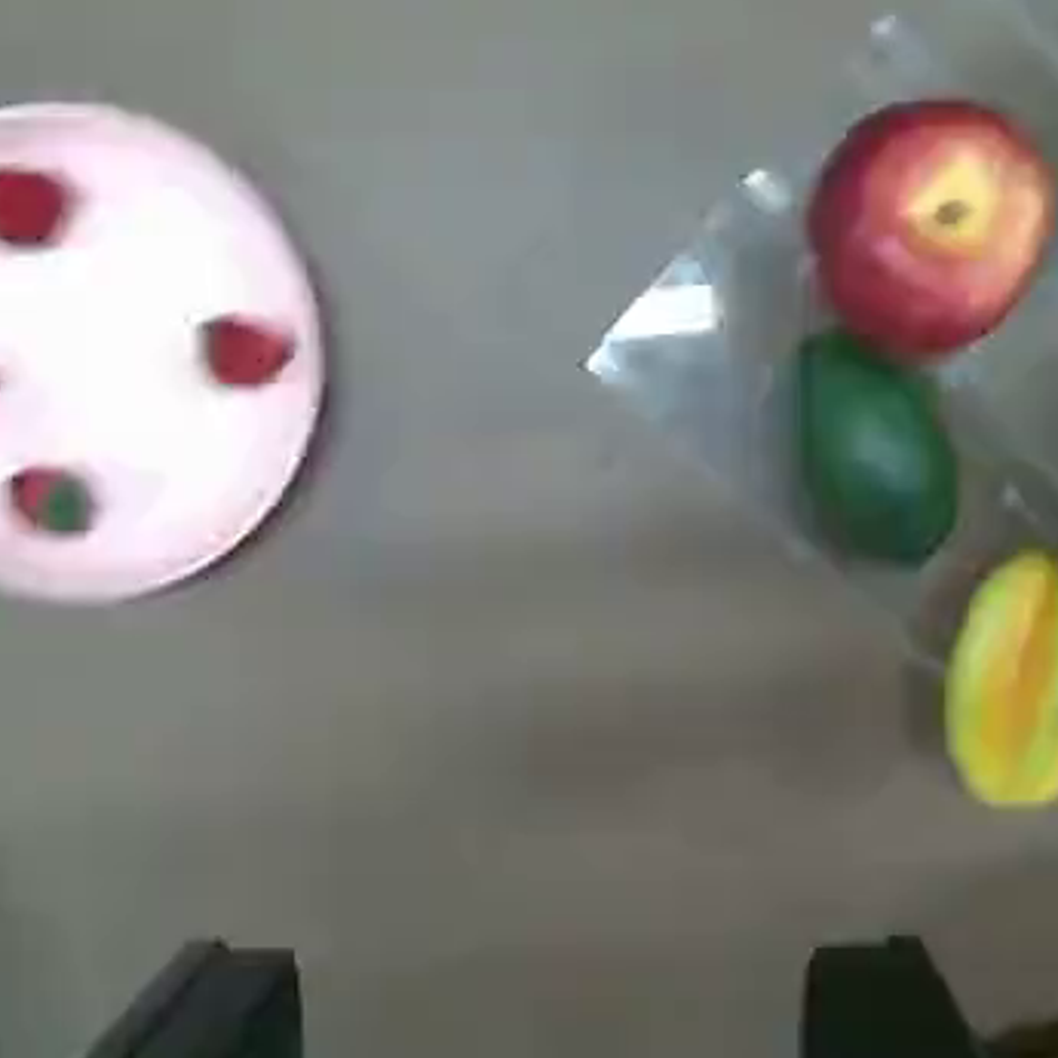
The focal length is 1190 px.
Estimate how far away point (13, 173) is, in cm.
47.2
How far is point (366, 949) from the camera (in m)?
0.56
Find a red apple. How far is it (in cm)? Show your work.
Location: (936, 194)
Opposite edges: (854, 333), (1000, 114)
Size in the image = √((1000 - 854)² + (333 - 114)²) = 263 px
Actual size ≈ 7.8 cm
Depth = focal length · actual size / size in the image = 1190 · 7.8 / 263 = 35.3 cm
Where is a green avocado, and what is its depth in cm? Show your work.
Location: (875, 455)
Opposite edges: (798, 449), (952, 449)
Size in the image = 952 - 798 = 154 px
Actual size ≈ 5.8 cm
Depth = focal length · actual size / size in the image = 1190 · 5.8 / 154 = 44.8 cm
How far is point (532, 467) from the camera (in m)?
0.53
